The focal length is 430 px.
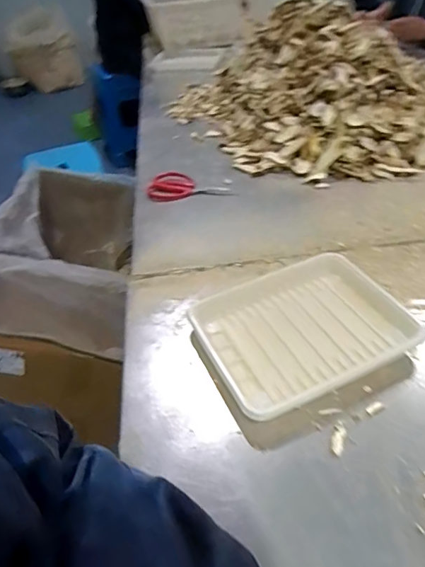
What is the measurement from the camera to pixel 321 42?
3.236ft

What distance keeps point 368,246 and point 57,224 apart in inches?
36.74

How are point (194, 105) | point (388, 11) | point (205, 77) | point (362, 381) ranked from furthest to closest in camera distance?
point (388, 11) > point (205, 77) > point (194, 105) > point (362, 381)

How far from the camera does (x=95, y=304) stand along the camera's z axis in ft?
2.969

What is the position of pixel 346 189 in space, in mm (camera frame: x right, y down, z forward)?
(263, -185, 843)

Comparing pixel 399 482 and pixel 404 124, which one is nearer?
pixel 399 482

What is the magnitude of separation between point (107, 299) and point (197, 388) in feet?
1.377

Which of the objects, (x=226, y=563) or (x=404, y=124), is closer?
(x=226, y=563)

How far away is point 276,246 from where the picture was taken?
0.729 metres

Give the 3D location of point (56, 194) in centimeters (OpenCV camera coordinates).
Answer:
(-43.2, -24.8, 119.5)

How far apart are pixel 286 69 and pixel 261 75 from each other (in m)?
0.063

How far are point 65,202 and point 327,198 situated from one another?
76.0 centimetres

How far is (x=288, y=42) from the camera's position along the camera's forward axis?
1.048 m

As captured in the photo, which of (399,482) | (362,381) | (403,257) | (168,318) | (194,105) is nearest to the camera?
(399,482)

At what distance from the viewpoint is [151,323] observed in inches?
24.72

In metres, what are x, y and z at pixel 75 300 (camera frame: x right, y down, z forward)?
(-0.288, 0.035, 0.901)

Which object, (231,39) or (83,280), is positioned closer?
(83,280)

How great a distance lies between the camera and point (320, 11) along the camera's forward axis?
1.050 metres

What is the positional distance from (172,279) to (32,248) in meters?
0.463

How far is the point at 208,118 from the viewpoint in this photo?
114.3 centimetres

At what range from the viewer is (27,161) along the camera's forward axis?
1568 mm

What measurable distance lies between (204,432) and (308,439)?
11.7cm

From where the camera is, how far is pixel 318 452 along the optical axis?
460 mm
